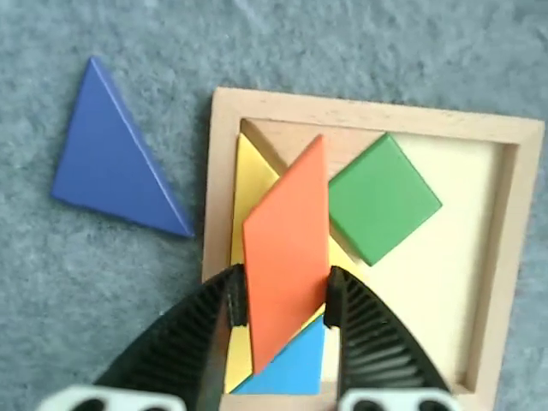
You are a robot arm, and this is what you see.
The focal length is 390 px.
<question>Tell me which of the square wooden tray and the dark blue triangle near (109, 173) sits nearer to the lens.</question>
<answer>dark blue triangle</answer>
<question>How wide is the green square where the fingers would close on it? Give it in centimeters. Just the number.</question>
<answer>3.5</answer>
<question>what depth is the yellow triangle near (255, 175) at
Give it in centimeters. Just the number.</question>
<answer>13.1</answer>
